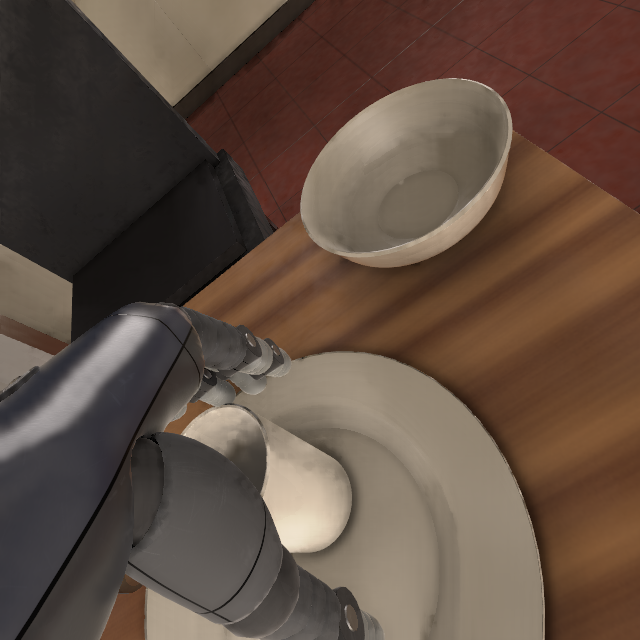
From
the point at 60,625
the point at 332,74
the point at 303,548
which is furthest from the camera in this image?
the point at 332,74

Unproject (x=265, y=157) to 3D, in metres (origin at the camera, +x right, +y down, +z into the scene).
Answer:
(-0.241, -0.719, 1.997)

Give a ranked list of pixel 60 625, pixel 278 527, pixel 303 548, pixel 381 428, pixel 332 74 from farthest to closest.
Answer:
pixel 332 74
pixel 381 428
pixel 303 548
pixel 278 527
pixel 60 625

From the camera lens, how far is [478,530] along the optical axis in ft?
0.690

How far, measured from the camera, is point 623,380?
0.726 ft

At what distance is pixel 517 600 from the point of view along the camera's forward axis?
0.624 feet

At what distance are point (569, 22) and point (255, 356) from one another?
1.752 m

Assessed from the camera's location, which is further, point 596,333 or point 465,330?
point 465,330

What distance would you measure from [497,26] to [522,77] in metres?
0.322

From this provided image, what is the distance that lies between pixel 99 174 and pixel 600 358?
3.463ft

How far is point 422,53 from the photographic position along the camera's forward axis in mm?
1741

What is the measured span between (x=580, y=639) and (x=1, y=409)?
228 millimetres

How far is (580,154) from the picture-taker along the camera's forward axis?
46.45 inches

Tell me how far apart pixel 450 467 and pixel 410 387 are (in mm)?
49

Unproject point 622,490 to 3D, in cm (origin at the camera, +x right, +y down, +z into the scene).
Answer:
(13.6, 7.6, 20.2)

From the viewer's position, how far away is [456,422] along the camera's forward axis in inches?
9.33

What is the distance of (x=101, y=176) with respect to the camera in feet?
3.304

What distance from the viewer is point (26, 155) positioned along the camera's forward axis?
3.044 feet

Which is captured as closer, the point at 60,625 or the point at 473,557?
the point at 60,625

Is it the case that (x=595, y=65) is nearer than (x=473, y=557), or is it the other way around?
(x=473, y=557)

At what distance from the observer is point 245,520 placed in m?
0.099

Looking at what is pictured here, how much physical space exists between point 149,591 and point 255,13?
2.830 meters

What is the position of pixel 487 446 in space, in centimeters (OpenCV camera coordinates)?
(8.3, 6.3, 22.3)
